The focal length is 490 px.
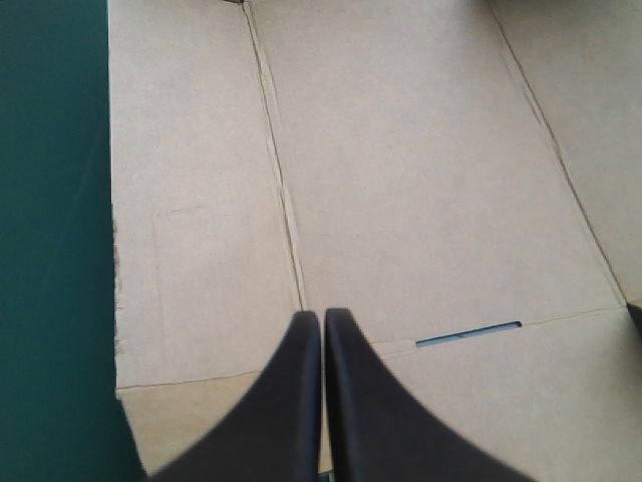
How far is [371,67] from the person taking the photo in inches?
14.07

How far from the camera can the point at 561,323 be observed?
26.6cm

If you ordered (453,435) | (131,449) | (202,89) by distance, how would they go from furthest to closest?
1. (202,89)
2. (131,449)
3. (453,435)

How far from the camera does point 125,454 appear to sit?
246 millimetres

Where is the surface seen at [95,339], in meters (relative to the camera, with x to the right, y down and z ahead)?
(-0.121, 0.068, 0.274)

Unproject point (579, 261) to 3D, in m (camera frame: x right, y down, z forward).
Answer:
(0.147, 0.025, 0.282)

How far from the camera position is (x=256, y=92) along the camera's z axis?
0.350 m

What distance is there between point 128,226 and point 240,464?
224 millimetres

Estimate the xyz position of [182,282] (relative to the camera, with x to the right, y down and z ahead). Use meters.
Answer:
(-0.071, 0.035, 0.260)

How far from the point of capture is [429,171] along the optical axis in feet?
1.032

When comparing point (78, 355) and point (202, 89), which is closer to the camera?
point (78, 355)

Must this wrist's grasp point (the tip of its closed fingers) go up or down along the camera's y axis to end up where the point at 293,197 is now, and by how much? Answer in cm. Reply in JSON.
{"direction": "up", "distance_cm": 4.4}

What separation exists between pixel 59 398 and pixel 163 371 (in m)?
0.070

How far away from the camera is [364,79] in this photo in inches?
13.88

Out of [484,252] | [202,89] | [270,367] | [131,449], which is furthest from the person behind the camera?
[202,89]

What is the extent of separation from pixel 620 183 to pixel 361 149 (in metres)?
0.158

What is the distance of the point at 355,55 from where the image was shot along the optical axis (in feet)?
1.192

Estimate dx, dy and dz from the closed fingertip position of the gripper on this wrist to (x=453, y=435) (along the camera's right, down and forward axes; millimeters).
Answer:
(17, -2, -52)

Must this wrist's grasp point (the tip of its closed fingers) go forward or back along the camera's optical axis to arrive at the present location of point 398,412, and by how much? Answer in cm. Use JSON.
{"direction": "back", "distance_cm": 4.6}

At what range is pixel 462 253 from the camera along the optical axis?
0.943 feet

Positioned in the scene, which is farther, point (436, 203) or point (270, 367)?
point (436, 203)

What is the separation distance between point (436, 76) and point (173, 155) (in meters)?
0.189

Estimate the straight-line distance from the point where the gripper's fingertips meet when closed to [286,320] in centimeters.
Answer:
15.5

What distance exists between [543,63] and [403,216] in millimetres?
159

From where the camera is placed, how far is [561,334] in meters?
0.263

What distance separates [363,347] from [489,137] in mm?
263

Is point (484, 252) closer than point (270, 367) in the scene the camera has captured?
No
